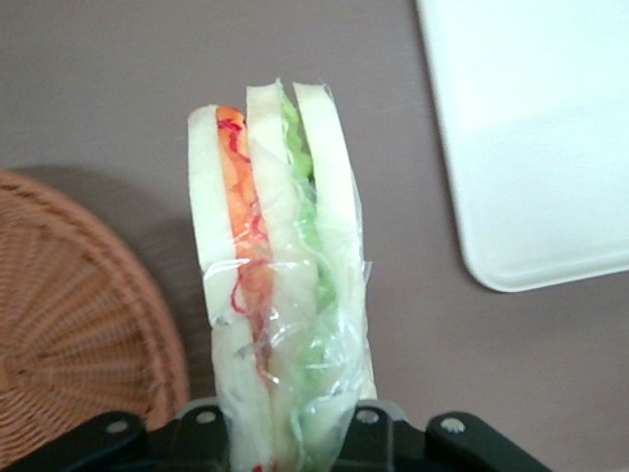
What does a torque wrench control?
How tightly a fastener is turned
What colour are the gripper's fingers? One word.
Black
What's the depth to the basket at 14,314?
35.6 cm.
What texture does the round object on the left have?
It has a woven, wicker-like texture with strands radiating from its centre.
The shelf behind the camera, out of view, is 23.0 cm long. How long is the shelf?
The shelf is 23.0 cm long.
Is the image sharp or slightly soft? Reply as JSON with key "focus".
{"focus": "slightly soft"}
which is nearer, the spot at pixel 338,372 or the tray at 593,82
The spot at pixel 338,372.
